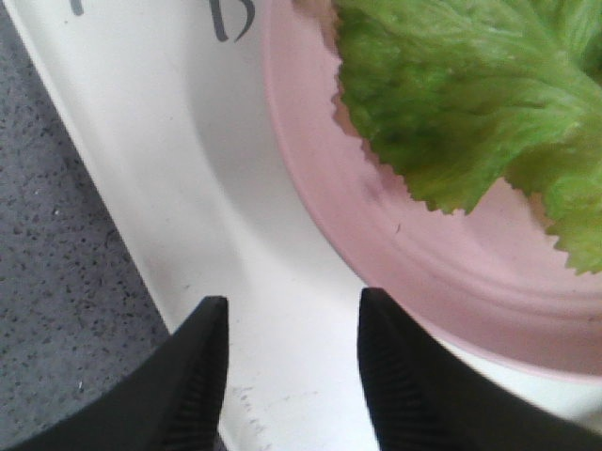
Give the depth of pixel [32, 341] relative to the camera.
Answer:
Roughly 17.3cm.
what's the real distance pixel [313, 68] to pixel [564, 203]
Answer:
Roughly 8.4cm.
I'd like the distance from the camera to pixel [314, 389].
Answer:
Roughly 16.2cm.
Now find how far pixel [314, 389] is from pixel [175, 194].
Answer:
Roughly 8.3cm.
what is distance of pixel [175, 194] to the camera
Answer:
Roughly 16.4cm.
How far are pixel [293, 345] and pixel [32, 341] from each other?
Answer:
Roughly 9.6cm.
